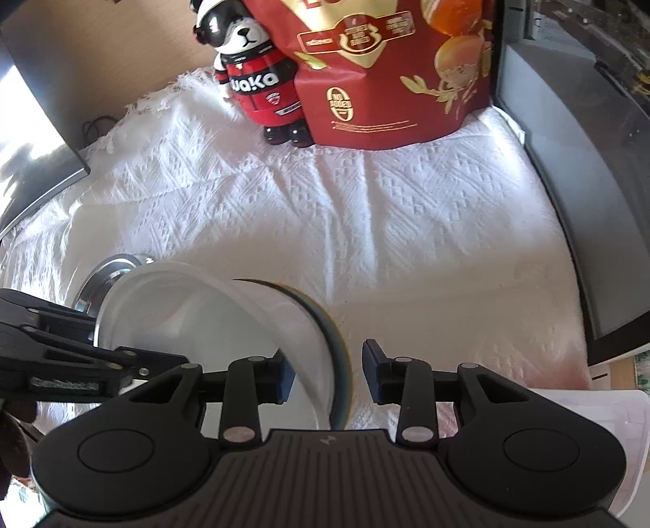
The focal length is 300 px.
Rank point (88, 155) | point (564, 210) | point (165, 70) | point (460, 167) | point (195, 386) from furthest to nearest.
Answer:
point (88, 155) → point (165, 70) → point (460, 167) → point (564, 210) → point (195, 386)

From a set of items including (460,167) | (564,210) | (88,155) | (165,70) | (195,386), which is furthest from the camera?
(88,155)

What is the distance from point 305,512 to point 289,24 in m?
0.318

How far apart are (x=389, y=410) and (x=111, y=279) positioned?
0.345 metres

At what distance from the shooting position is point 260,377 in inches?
3.80

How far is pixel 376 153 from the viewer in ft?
1.133

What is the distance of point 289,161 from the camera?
1.209ft

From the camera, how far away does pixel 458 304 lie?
0.250 m

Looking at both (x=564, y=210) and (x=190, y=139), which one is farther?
(x=190, y=139)

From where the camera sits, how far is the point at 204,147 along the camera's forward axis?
1.261ft

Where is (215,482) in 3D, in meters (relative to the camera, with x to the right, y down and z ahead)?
(-0.020, 0.037, 0.041)

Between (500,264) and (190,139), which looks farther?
(190,139)

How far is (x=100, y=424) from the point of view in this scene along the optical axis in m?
0.047

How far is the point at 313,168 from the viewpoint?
0.353 m

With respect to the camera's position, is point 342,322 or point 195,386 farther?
point 342,322

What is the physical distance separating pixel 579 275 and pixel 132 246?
543 millimetres

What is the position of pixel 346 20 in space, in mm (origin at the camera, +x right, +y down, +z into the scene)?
(16, -219, 193)

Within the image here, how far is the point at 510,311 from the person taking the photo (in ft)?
0.762

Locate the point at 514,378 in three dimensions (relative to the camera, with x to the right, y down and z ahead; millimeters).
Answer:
(156, 88, 208)

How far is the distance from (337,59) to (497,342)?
0.294m

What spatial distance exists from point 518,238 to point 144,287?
308mm

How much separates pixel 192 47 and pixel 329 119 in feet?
0.848

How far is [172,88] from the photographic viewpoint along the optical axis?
36.6 cm
